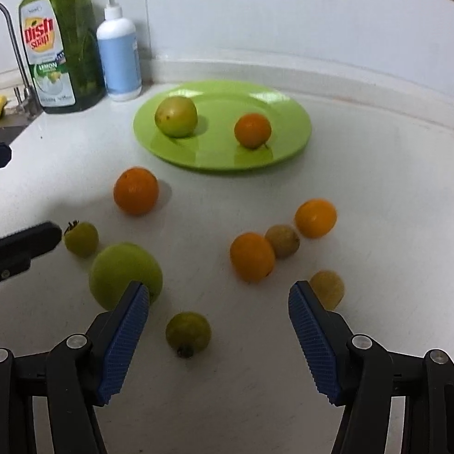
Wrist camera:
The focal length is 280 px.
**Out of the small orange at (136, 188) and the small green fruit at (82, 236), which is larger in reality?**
The small orange

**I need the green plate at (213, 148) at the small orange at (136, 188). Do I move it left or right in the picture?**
Left

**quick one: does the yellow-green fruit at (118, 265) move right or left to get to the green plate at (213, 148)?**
Right

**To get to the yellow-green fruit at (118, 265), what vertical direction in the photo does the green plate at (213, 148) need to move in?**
Down

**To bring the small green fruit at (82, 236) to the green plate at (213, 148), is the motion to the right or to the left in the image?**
Right

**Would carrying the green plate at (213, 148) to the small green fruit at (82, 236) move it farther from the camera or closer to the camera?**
Closer

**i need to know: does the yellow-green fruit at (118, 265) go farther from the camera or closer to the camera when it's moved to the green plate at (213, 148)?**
Farther

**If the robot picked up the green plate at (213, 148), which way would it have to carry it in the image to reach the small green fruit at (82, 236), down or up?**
Down

